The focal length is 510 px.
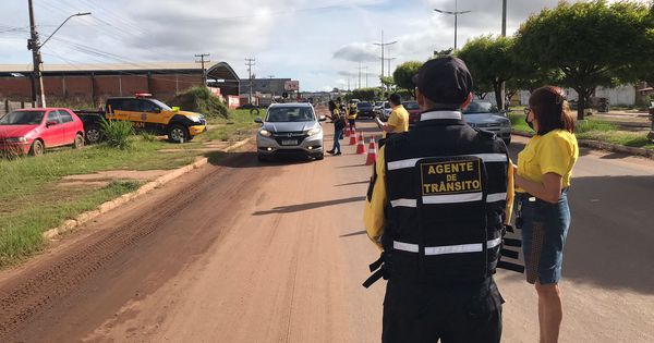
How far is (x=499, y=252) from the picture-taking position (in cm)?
220

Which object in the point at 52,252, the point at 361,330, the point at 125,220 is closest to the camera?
the point at 361,330

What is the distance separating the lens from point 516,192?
3.35 meters

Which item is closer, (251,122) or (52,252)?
(52,252)

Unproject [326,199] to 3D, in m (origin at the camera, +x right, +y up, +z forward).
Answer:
(-0.01, -0.49, 8.77)

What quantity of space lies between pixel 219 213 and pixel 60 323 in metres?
3.90

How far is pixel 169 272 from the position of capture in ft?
17.1

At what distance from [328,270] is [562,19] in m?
17.0

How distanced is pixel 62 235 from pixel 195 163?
676 centimetres

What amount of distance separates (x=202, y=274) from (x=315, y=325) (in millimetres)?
1665

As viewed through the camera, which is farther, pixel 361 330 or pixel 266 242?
pixel 266 242

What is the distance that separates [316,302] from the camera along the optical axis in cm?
438

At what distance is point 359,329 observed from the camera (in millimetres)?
3842

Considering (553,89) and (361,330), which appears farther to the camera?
(361,330)

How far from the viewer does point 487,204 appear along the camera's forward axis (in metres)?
2.02

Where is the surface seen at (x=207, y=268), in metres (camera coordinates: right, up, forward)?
(-1.25, -1.02, 5.30)

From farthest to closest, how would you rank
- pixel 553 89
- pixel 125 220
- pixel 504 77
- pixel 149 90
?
pixel 149 90, pixel 504 77, pixel 125 220, pixel 553 89

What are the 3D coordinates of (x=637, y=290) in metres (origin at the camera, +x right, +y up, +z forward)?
(2.72, -1.04, 4.45)

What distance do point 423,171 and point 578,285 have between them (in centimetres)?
343

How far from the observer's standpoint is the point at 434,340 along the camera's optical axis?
2004 mm

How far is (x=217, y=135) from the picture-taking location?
77.7ft

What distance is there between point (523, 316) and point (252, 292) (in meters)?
2.32
